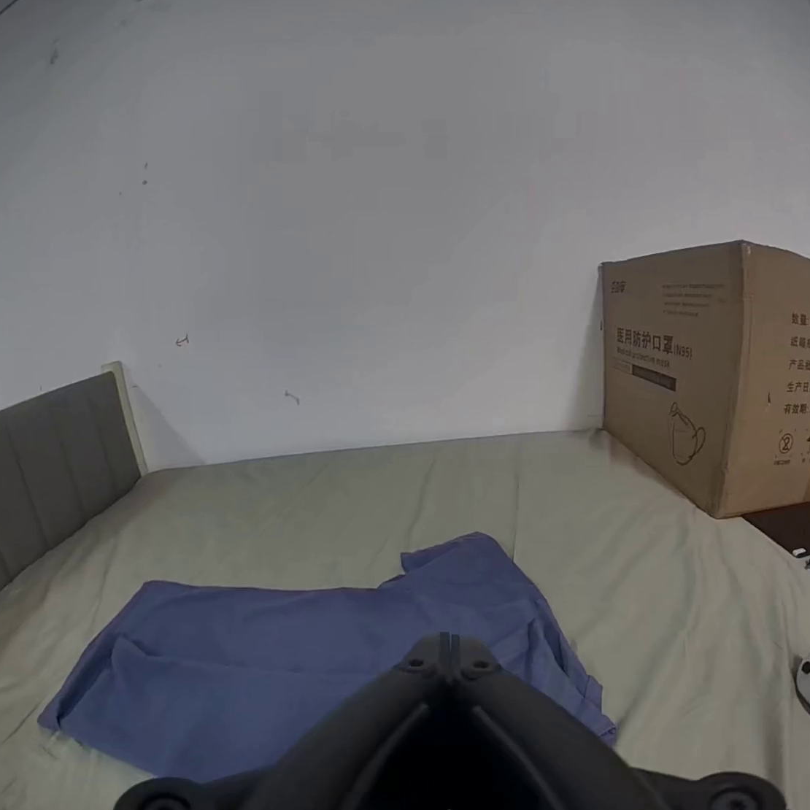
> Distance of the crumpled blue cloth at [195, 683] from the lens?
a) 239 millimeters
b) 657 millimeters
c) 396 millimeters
c)
